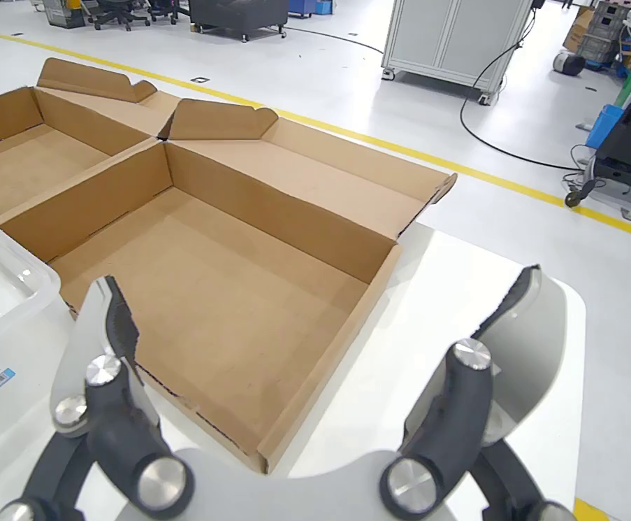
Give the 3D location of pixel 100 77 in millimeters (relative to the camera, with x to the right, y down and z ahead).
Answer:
(-415, -350, 602)

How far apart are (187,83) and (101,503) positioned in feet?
9.05

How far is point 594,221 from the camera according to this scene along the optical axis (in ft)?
5.32

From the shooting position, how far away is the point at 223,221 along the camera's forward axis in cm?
41.7

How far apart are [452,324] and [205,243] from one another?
287 millimetres

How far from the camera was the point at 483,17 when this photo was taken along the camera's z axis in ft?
7.53

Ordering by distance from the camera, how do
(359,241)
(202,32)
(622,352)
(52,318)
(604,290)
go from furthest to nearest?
(202,32), (604,290), (622,352), (359,241), (52,318)

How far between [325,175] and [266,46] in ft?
11.82

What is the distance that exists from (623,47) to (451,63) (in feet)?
9.08

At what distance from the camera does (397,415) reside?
278mm

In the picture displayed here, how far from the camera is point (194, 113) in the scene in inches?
17.20

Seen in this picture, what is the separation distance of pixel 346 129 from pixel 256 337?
1967 millimetres

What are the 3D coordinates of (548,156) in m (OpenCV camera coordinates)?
(1.448, -0.649, 2.064)

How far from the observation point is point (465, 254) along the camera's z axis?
0.42m

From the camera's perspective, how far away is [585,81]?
3.40 meters

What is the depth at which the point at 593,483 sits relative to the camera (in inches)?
31.61

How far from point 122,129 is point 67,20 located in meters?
4.69

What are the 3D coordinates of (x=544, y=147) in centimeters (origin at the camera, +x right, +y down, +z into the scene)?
(148.4, -73.8, 215.8)

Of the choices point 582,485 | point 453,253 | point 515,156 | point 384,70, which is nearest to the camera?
point 453,253

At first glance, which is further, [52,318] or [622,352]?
[622,352]

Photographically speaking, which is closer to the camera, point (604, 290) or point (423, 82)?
point (604, 290)

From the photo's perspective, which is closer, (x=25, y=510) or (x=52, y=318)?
(x=25, y=510)

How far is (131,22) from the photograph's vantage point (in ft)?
12.61
